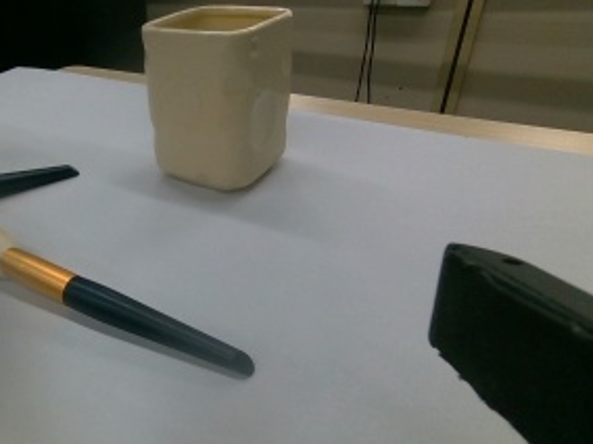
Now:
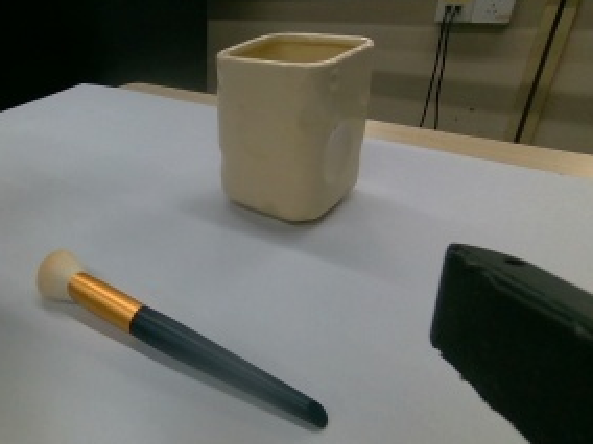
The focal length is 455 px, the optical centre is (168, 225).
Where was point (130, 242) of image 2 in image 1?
[65, 218]
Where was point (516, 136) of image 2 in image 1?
[441, 108]
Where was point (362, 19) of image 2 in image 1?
[297, 2]
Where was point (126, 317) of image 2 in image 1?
[59, 288]
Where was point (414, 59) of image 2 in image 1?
[347, 40]
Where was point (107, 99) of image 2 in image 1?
[43, 81]
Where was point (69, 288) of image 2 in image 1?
[1, 264]
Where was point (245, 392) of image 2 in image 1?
[177, 350]
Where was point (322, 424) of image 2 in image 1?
[249, 372]
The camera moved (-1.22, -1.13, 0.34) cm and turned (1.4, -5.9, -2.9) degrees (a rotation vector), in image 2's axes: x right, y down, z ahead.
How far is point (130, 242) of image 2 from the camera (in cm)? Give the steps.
Match in image 1: (65, 218)
Lens distortion: small
Without the rotation = (65, 218) rotated by (-1.4, 5.9, 2.9) degrees = (113, 225)
Parallax in x = 113 − 130 = -17 px
Pixels from centre = 113 − 168 = -55 px
Depth = (focal length × move right − pixels from centre × move ahead) / parallax = (455 × (-1.22) − (-55) × 0.34) / (-17) = (-555.1 − (-18.7)) / (-17) = -536.4 / (-17) = 31.6 cm
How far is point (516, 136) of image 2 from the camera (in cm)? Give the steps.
Match in image 1: (441, 108)
Lens distortion: small
Without the rotation = (441, 108) rotated by (-1.4, 5.9, 2.9) degrees = (513, 128)
Parallax in y = 128 − 136 = -8 px, too small to triangulate
Depth by eye ≈ 124.3 cm
